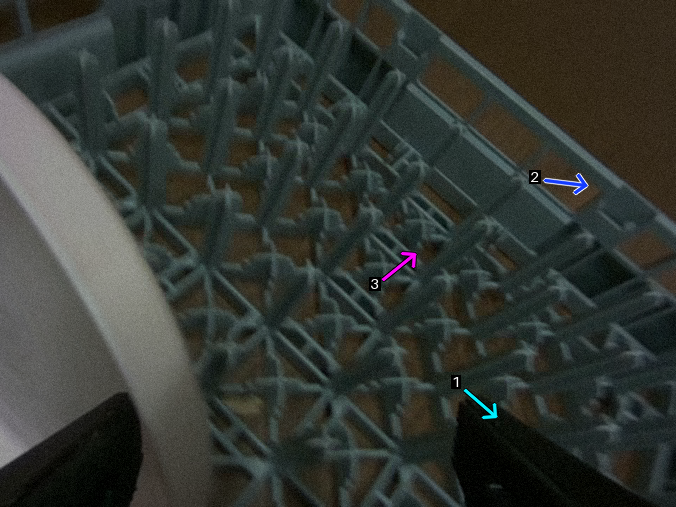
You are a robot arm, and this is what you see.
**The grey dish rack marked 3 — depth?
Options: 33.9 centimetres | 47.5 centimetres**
33.9 centimetres

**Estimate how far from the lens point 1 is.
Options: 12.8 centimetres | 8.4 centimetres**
8.4 centimetres

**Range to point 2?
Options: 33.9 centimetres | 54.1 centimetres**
33.9 centimetres

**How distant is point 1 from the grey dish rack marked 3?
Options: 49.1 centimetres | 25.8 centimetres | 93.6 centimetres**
25.8 centimetres

